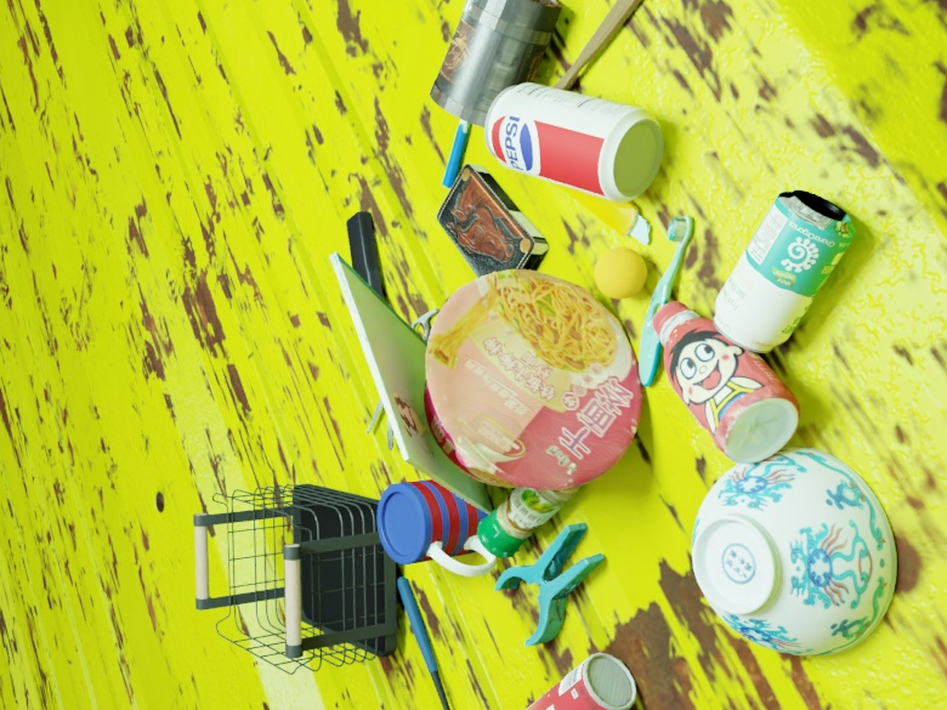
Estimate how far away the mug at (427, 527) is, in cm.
102.6
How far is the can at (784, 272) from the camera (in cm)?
73.7
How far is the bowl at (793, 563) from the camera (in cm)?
74.6
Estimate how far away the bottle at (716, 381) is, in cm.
77.9
